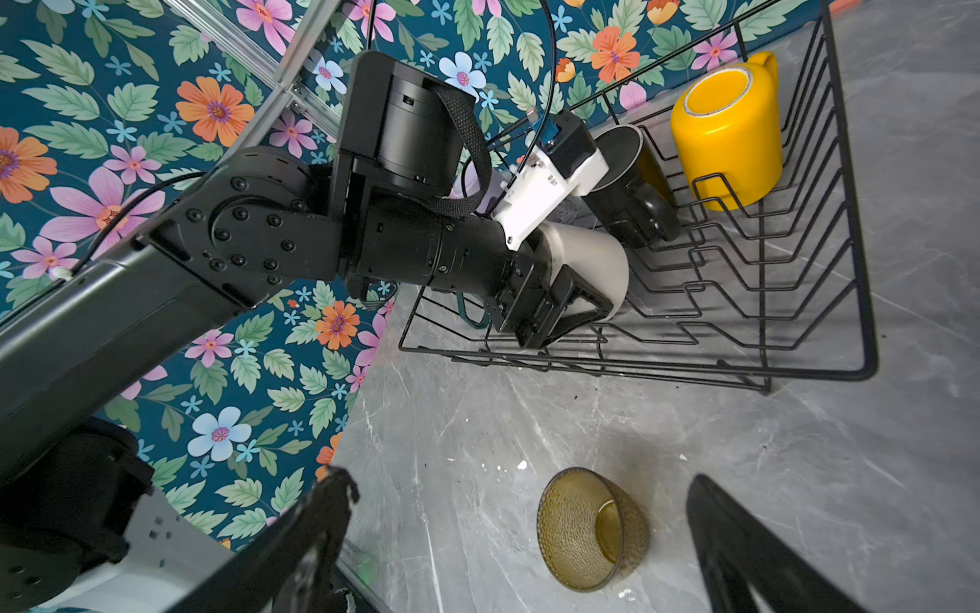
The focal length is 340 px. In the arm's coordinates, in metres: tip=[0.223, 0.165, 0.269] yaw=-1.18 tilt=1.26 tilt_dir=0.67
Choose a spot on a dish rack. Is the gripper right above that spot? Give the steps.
Dish rack: pixel (746, 305)
Where the gripper would land: (742, 556)
Gap right in the picture ≈ 0.073 m
Gap up in the picture ≈ 0.173 m
Picture right, in the arm's axes = (cos(yaw), sin(yaw)) = (cos(-1.18), sin(-1.18)) = (0.381, -0.925)
Picture up, in the arm's axes = (-sin(yaw), cos(yaw)) = (0.925, 0.381)
Move = gap right × picture right + gap up × picture up = 0.073 × (0.381, -0.925) + 0.173 × (0.925, 0.381) = (0.188, -0.002) m
Goal = tip + move = (0.223, 0.165) + (0.188, -0.002) = (0.411, 0.163) m
Distance to move = √(0.188² + (-0.002)²) = 0.188 m
Lined up (within 0.02 m)? 0.188 ≥ 0.02, so no
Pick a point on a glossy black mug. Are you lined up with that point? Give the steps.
Glossy black mug: pixel (631, 201)
Where the gripper would land: (742, 556)
Gap right in the picture ≈ 0.027 m (measured in the arm's xy plane; from this camera angle, the point appears left of the landing spot)
Gap up in the picture ≈ 0.259 m
Picture right, in the arm's axes = (cos(yaw), sin(yaw)) = (cos(-1.18), sin(-1.18)) = (0.381, -0.925)
Picture up, in the arm's axes = (-sin(yaw), cos(yaw)) = (0.925, 0.381)
Move = gap right × picture right + gap up × picture up = 0.027 × (0.381, -0.925) + 0.259 × (0.925, 0.381) = (0.250, 0.074) m
Goal = tip + move = (0.223, 0.165) + (0.250, 0.074) = (0.473, 0.239) m
Distance to move = √(0.250² + 0.074²) = 0.261 m
Lined up (within 0.02 m)? 0.261 ≥ 0.02, so no
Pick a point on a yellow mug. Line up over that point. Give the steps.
Yellow mug: pixel (726, 111)
Where the gripper would land: (742, 556)
Gap right in the picture ≈ 0.120 m (measured in the arm's xy plane; from this camera angle, the point appears left of the landing spot)
Gap up in the picture ≈ 0.258 m
Picture right, in the arm's axes = (cos(yaw), sin(yaw)) = (cos(-1.18), sin(-1.18)) = (0.381, -0.925)
Picture up, in the arm's axes = (-sin(yaw), cos(yaw)) = (0.925, 0.381)
Move = gap right × picture right + gap up × picture up = 0.120 × (0.381, -0.925) + 0.258 × (0.925, 0.381) = (0.284, -0.013) m
Goal = tip + move = (0.223, 0.165) + (0.284, -0.013) = (0.507, 0.152) m
Distance to move = √(0.284² + (-0.013)²) = 0.284 m
Lined up to begin with (within 0.02 m)? 0.284 ≥ 0.02, so no
